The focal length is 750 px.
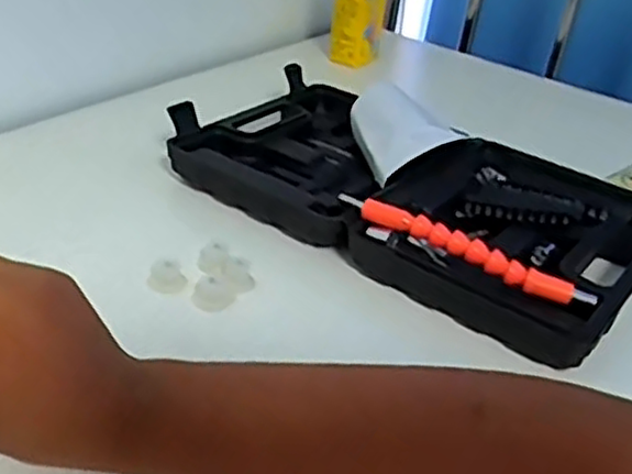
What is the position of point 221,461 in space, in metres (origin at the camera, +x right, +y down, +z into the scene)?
(-0.039, 0.091, 0.307)

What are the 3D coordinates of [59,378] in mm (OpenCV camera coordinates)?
(-100, 55, 287)

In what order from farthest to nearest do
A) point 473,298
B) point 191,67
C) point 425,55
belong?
point 191,67, point 425,55, point 473,298

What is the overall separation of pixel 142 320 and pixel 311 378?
0.911 feet

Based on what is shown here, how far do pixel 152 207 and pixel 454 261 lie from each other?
242 mm

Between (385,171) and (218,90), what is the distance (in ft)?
0.852

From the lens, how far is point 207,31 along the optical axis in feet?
3.468

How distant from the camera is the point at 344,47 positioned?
86.9 centimetres

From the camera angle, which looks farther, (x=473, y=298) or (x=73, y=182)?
(x=73, y=182)

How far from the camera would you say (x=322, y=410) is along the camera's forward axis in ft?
1.004

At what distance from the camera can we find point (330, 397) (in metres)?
0.310

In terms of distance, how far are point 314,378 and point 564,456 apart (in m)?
0.100

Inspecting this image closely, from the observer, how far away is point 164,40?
41.66 inches

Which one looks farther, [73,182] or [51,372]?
[73,182]

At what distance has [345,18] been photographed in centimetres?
85.2

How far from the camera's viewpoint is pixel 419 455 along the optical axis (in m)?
0.299

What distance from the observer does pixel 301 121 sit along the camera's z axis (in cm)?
66.3

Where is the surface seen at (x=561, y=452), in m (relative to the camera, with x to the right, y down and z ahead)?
(0.091, 0.080, 0.292)

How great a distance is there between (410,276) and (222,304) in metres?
0.120

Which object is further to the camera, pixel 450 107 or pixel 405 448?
pixel 450 107

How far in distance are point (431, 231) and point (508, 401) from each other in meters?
0.193

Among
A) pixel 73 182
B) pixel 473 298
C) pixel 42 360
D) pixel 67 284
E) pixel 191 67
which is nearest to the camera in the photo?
pixel 42 360

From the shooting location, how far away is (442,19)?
1.127 meters
